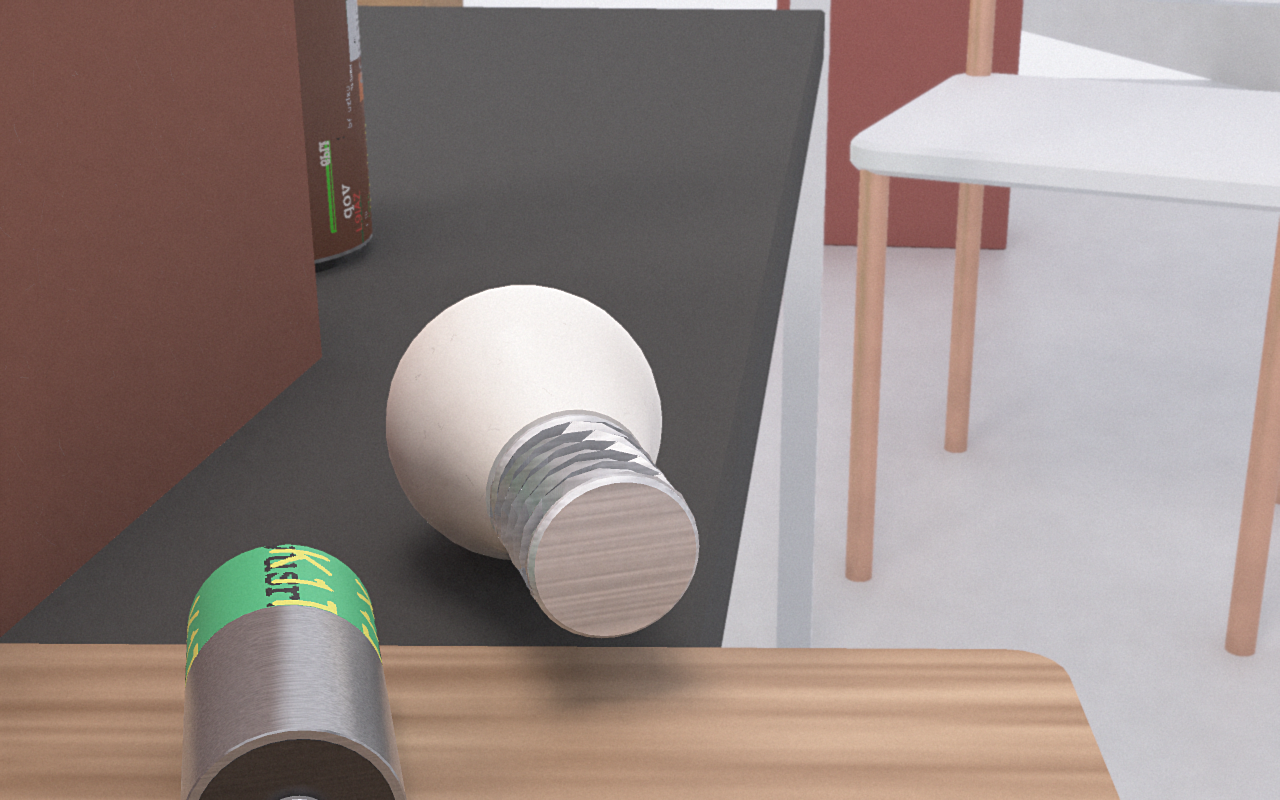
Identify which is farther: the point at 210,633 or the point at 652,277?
the point at 652,277

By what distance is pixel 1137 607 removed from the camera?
170.0 cm

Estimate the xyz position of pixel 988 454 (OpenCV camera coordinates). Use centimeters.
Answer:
(42.6, 6.7, 207.4)

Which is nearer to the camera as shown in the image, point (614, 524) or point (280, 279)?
point (614, 524)

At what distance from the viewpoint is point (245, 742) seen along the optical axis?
19.1 centimetres

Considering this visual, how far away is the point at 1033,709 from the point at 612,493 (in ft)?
0.225

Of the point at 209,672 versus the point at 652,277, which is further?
the point at 652,277

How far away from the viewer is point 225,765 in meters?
0.191

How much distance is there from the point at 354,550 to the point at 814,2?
1.089 metres

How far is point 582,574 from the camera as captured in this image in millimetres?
236

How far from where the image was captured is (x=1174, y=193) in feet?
4.877

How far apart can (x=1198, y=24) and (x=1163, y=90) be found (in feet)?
9.300

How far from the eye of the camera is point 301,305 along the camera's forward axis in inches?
14.96

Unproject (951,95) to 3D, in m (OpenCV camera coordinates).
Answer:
(0.333, -0.325, 1.812)

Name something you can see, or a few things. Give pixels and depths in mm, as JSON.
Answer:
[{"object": "bulb", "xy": [545, 455], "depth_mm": 247}]

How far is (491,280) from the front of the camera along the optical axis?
17.73 inches

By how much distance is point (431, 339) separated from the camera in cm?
27.4

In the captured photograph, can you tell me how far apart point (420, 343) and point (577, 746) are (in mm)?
76
